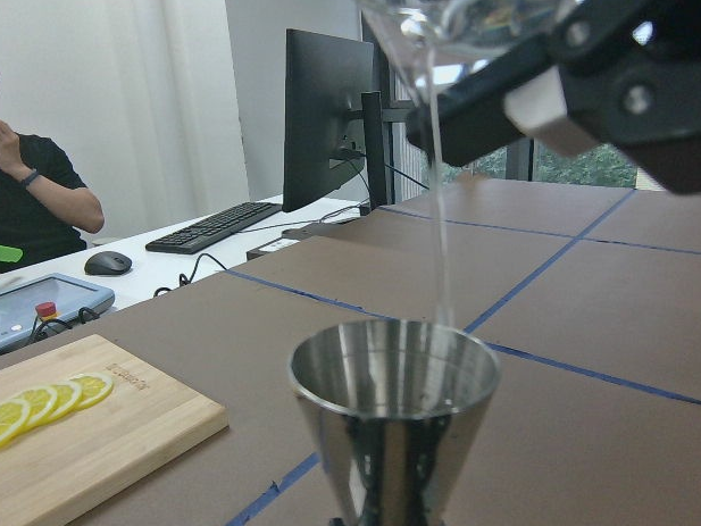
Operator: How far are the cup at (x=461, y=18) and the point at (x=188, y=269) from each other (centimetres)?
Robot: Roughly 105.4 centimetres in a straight line.
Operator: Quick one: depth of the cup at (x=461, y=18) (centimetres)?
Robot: It's about 15.4 centimetres away.
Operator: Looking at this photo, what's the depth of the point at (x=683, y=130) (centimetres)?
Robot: Its depth is about 11.0 centimetres.
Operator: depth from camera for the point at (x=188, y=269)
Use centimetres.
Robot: Maybe 113.3 centimetres.
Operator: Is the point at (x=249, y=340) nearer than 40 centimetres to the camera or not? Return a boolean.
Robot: false
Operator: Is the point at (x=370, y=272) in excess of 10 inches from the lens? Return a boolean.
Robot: true
